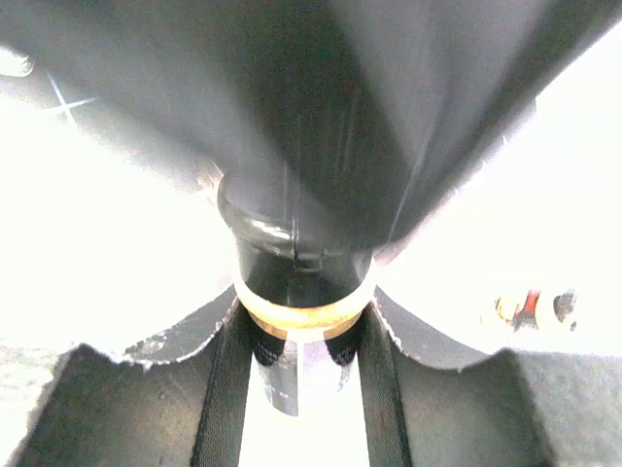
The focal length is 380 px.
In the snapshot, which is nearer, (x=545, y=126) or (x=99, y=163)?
(x=99, y=163)

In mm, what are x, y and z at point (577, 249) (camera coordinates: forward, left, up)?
(466, -328, -20)

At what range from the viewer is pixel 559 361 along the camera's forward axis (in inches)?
1.30

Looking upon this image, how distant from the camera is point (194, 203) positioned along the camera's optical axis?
12.99 inches

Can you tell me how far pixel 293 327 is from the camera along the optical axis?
0.317 feet

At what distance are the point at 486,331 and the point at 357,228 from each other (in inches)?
14.59

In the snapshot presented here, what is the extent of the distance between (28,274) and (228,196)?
10.90 inches

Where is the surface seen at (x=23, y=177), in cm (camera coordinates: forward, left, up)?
(29.2, 22.4, 4.3)

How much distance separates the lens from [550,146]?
49.1 centimetres

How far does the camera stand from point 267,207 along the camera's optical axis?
0.082m

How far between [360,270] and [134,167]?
284mm

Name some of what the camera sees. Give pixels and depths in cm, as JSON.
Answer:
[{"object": "cap", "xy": [293, 248], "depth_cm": 8.2}]

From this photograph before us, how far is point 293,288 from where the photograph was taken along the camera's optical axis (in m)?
0.090

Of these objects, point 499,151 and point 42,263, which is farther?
point 499,151

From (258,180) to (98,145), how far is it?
0.955 feet

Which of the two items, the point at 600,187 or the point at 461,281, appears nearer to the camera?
the point at 461,281

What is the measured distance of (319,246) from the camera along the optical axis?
0.271 ft

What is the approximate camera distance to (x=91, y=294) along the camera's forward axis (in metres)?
0.290
